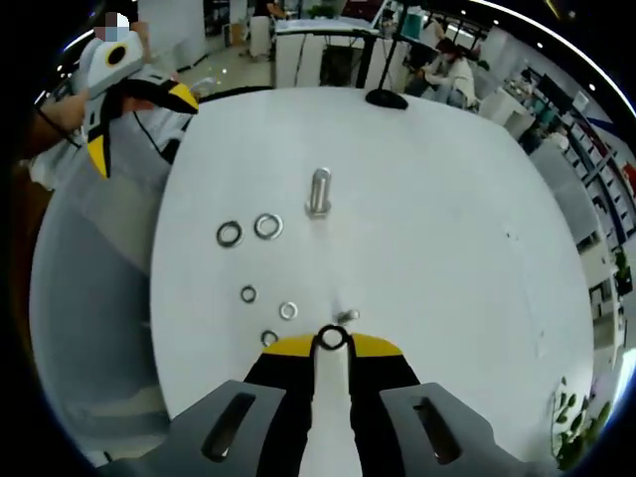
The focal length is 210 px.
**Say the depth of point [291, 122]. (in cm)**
About 34.2 cm

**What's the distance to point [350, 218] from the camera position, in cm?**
About 26.2 cm

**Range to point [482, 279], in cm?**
About 24.6 cm

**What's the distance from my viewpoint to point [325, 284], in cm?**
About 22.3 cm

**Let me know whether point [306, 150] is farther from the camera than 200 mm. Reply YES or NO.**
YES

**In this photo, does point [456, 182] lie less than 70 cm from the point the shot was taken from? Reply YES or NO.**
YES

